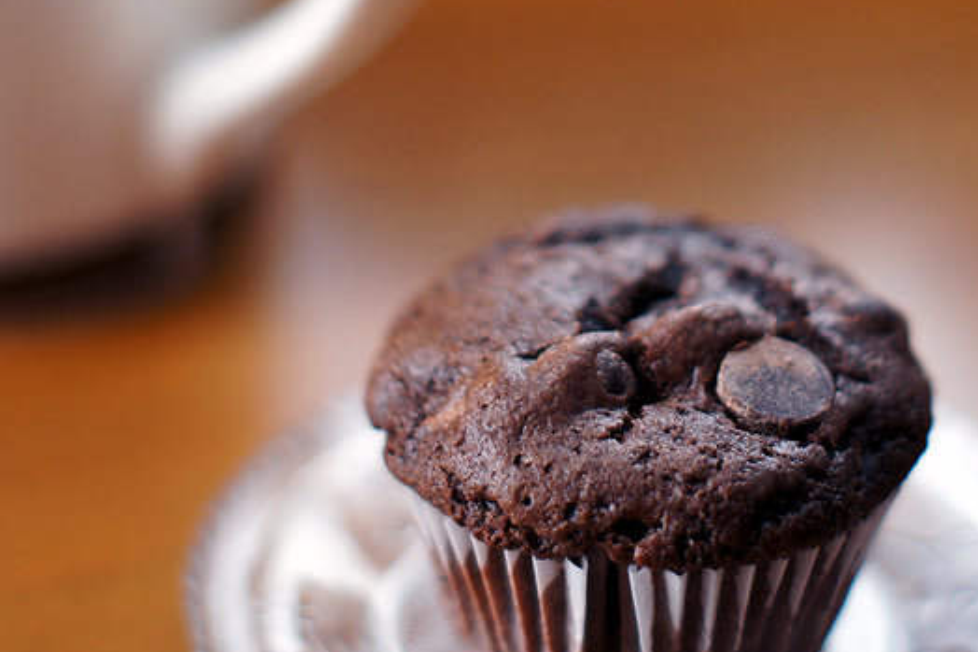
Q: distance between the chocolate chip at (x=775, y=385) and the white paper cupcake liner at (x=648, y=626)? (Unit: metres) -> 0.033
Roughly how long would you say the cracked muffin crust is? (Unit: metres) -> 0.068
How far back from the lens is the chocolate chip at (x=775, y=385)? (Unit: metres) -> 0.319
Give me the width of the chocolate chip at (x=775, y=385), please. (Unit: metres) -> 0.014
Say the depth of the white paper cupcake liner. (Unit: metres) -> 0.316
